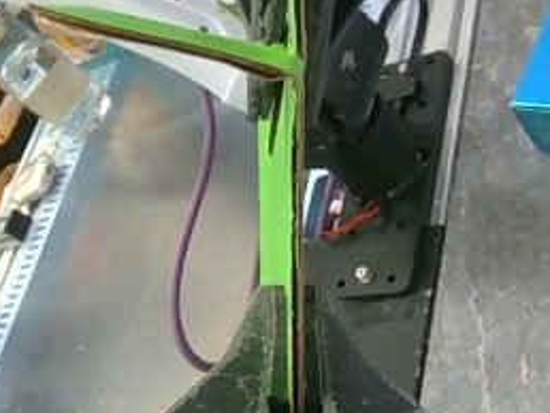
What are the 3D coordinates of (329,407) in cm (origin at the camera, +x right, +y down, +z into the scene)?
(0.6, 2.2, 9.2)

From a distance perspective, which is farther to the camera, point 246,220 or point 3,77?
point 3,77

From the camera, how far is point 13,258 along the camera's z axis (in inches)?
34.63

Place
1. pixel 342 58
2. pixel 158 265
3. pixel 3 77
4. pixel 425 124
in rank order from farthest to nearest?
pixel 3 77 > pixel 158 265 > pixel 425 124 > pixel 342 58

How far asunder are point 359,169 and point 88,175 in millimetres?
415

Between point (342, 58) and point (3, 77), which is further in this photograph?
point (3, 77)

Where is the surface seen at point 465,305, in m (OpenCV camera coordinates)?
(0.116, 0.060, 0.501)

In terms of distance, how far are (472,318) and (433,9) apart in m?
0.280

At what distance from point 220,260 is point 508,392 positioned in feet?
0.919

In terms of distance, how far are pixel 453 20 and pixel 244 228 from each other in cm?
23.1

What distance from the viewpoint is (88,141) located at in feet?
2.997

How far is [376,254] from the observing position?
1.813 ft

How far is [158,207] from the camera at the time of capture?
761 mm

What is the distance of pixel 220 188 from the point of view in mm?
717

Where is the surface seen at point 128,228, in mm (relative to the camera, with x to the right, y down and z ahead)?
(-134, 21, 775)

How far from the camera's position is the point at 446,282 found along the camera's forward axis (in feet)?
1.702

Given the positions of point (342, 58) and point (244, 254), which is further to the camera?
point (244, 254)

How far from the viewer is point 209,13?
472mm

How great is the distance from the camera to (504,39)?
23.44 inches

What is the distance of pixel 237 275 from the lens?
64.7 cm

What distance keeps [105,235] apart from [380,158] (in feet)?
1.136

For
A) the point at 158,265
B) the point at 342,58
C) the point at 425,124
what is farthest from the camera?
the point at 158,265

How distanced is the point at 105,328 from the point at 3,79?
30.7 centimetres
